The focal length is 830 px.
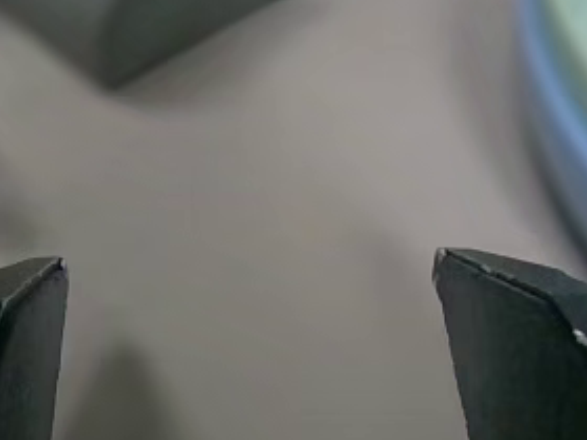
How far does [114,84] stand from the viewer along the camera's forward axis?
14.6 cm

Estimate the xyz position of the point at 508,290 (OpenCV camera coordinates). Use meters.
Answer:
(0.021, 0.007, 0.088)

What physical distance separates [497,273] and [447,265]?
1.6 cm

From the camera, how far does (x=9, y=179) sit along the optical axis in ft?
0.43

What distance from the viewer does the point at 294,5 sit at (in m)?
0.19

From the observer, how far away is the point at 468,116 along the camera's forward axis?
0.18 metres

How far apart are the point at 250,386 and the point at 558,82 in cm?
6.8

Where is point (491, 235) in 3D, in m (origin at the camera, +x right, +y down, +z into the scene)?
(0.035, 0.003, 0.158)

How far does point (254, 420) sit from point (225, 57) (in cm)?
7.9

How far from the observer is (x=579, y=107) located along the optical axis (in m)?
0.13

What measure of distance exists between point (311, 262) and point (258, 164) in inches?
0.90

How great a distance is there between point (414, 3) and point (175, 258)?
0.10m

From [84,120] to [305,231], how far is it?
0.04m

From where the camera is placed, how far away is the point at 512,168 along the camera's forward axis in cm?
17.3

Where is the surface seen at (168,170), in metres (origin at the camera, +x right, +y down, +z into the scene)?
(-0.022, -0.009, 0.145)

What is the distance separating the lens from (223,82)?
16.3cm

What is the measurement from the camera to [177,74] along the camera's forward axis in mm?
160

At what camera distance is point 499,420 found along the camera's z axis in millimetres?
89
